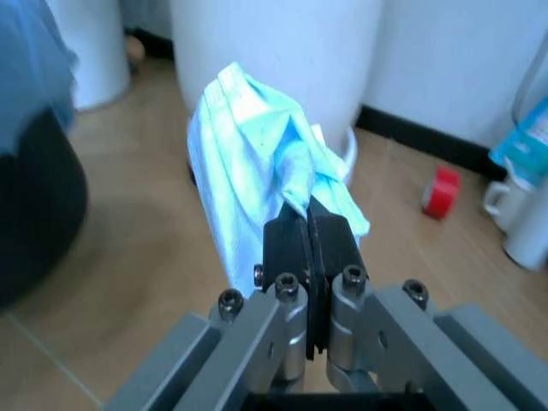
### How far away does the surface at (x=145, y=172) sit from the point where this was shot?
It's about 695 mm away.

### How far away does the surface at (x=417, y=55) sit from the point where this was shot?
It's about 779 mm away.

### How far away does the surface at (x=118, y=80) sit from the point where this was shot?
It's about 927 mm away.

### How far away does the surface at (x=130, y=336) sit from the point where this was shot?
It's about 441 mm away.

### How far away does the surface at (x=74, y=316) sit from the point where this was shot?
It's about 455 mm away.

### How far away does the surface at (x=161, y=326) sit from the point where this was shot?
It's about 456 mm away.

